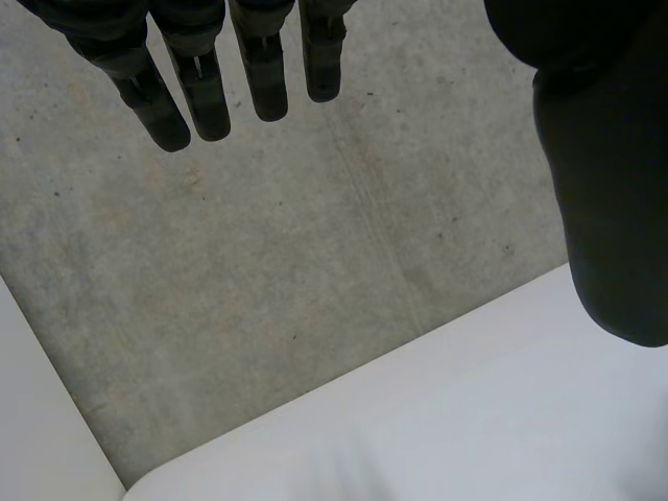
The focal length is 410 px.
Please report the distance between the lens and the table located at (469, 419). In cm, please.
About 46 cm
Any idea how far point (27, 122) is from the table located at (469, 419), in cm?
About 74 cm
I'd like to know how much farther point (376, 398) is than point (570, 386) from where the camera is. In cm, please.
About 15 cm
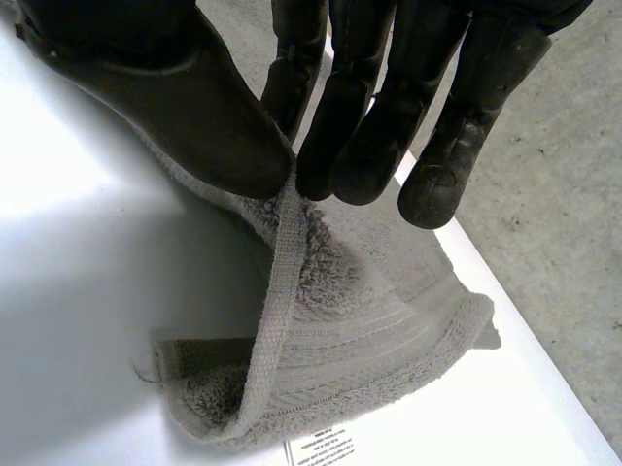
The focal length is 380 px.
Please report the distance between the lens and point (56, 89). In cm, please.
About 18 cm
Any idea how far point (157, 358) is from point (33, 273), in cm?
About 5 cm
I'd like to know how much farther point (91, 122) is than point (33, 273) from where the camera is. In cm, please.
About 5 cm
